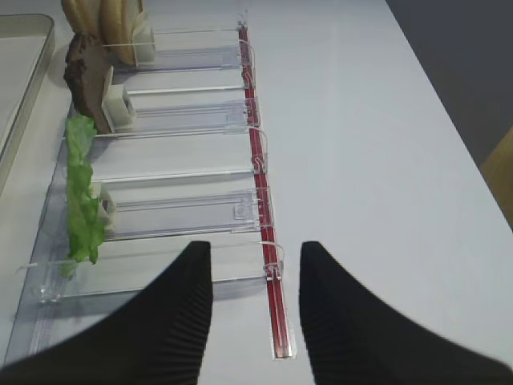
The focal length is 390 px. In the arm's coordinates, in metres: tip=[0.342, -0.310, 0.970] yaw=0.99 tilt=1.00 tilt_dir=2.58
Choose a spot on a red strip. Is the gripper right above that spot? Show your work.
Red strip: at (275, 290)
Going straight down, the gripper lands at: (265, 370)
Offset right in the image ≈ 0.008 m
Offset up in the image ≈ 0.055 m
Image right, in the arm's axes = (cos(yaw), sin(yaw)) = (cos(0.99), sin(0.99)) = (0.549, 0.836)
Image up, in the arm's axes = (-sin(yaw), cos(yaw)) = (-0.836, 0.549)
Move = offset right × image right + offset up × image up = 0.008 × (0.549, 0.836) + 0.055 × (-0.836, 0.549) = (-0.042, 0.037) m
Goal = tip + move = (0.342, -0.310) + (-0.042, 0.037) = (0.300, -0.273) m
Distance to move = √((-0.042)² + 0.037²) = 0.056 m
Lined up (within 0.02 m)? 0.056 ≥ 0.02, so no
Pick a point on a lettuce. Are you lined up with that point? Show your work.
Lettuce: at (86, 228)
Going straight down, the gripper lands at: (265, 370)
Offset right in the image ≈ -0.113 m
Offset up in the image ≈ 0.073 m
Image right, in the arm's axes = (cos(yaw), sin(yaw)) = (cos(0.99), sin(0.99)) = (0.549, 0.836)
Image up, in the arm's axes = (-sin(yaw), cos(yaw)) = (-0.836, 0.549)
Move = offset right × image right + offset up × image up = -0.113 × (0.549, 0.836) + 0.073 × (-0.836, 0.549) = (-0.123, -0.054) m
Goal = tip + move = (0.342, -0.310) + (-0.123, -0.054) = (0.219, -0.364) m
Distance to move = √((-0.123)² + (-0.054)²) = 0.134 m
Lined up (within 0.02 m)? 0.134 ≥ 0.02, so no
